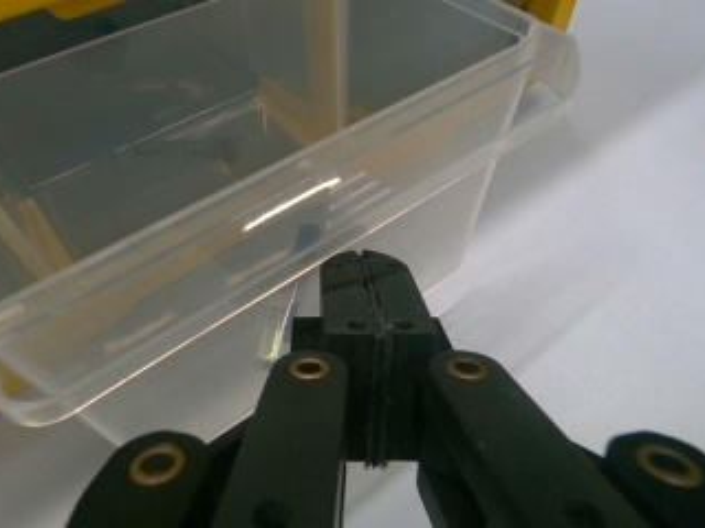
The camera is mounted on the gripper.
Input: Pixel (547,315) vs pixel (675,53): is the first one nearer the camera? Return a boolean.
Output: True
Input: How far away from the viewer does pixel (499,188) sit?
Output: 22.2 cm
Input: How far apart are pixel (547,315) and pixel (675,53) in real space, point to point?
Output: 21.0 cm
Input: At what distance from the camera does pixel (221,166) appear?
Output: 22.5 cm
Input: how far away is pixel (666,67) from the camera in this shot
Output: 28.1 cm
